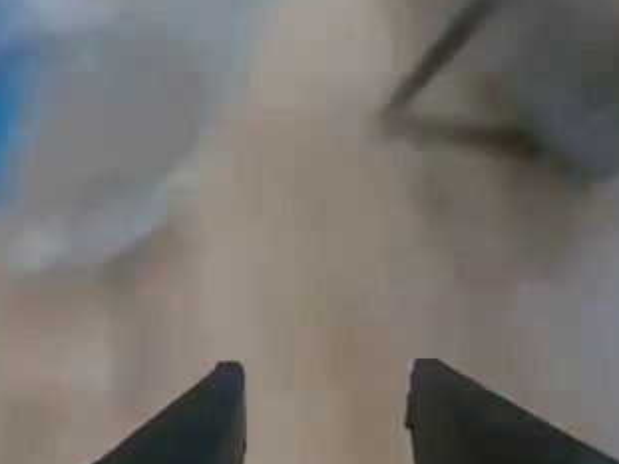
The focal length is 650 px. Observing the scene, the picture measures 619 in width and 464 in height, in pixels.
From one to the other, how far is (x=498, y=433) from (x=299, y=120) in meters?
0.203

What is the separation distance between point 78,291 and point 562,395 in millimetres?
189

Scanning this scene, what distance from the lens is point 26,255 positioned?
0.600 ft

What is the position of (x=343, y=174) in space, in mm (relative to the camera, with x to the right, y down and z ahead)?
(13, -23, 262)

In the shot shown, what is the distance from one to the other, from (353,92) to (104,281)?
0.149 m

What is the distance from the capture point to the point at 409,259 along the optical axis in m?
0.255

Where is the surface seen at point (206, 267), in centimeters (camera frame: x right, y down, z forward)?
(-3.4, 1.2, 21.0)

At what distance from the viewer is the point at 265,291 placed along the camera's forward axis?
0.217 meters

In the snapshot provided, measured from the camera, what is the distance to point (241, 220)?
0.227 metres

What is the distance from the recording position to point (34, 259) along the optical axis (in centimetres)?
18.4

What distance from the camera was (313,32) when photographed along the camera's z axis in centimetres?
29.8

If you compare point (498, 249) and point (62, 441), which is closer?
point (62, 441)

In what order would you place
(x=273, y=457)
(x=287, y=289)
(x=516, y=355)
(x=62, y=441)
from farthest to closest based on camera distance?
1. (x=516, y=355)
2. (x=287, y=289)
3. (x=273, y=457)
4. (x=62, y=441)

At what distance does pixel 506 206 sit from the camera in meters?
0.300

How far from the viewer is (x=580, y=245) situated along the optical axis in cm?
31.2

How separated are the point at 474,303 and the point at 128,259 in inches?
5.44

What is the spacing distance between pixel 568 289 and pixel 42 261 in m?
0.221

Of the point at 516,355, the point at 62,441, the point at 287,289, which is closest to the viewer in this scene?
the point at 62,441

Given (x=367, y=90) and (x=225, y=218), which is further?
(x=367, y=90)

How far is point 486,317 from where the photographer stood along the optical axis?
0.851 ft

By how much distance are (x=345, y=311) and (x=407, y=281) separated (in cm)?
3.3

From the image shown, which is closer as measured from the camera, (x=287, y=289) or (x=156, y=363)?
(x=156, y=363)

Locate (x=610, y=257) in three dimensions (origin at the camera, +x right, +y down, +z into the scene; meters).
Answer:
(0.143, 0.013, 0.318)
